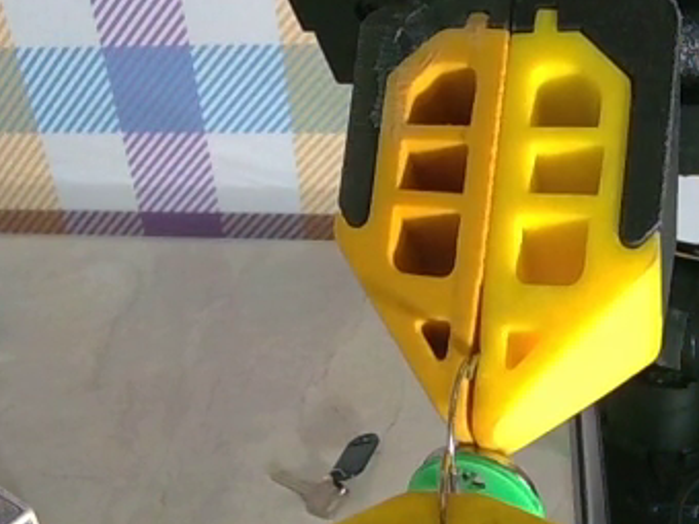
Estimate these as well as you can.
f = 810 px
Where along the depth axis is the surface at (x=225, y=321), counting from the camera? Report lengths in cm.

I'd say 66.0 centimeters.

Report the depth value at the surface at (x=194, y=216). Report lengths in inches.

Its depth is about 34.2 inches.

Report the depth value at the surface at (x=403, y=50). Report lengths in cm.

Looks like 13.0 centimeters.

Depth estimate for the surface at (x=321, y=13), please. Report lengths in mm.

The depth is 157 millimeters.

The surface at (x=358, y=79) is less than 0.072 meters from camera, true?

no

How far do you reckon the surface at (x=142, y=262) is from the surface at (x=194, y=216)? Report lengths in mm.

Around 126 millimeters.

